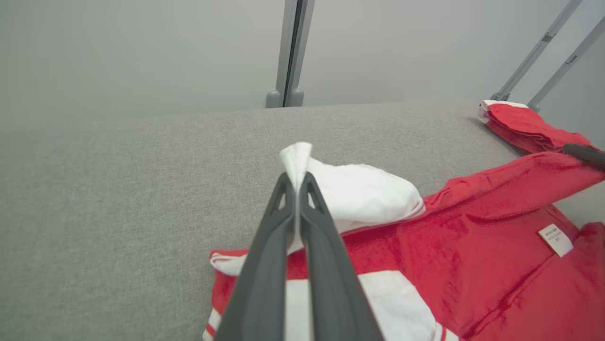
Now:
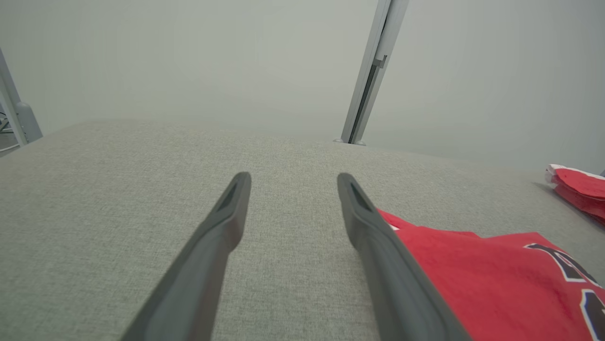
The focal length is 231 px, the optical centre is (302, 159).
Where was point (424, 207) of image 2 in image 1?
hidden
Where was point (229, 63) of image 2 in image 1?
[101, 11]
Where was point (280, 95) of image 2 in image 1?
[189, 47]
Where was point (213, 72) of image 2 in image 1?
[81, 27]
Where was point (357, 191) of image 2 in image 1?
on the gripper
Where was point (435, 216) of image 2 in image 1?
hidden
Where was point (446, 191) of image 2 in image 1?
[402, 156]
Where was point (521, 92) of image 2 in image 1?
[450, 14]
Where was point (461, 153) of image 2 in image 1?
[395, 84]
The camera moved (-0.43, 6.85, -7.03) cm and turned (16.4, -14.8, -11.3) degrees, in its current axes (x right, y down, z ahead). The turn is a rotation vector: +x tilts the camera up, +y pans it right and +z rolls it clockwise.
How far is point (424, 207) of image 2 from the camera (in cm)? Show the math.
Same point in image 1: hidden, so can't triangulate
Depth ≈ 28.9 cm
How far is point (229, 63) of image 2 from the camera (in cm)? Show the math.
Same point in image 1: (101, 11)
Lens distortion: too large to triangulate
Depth ≈ 63.1 cm
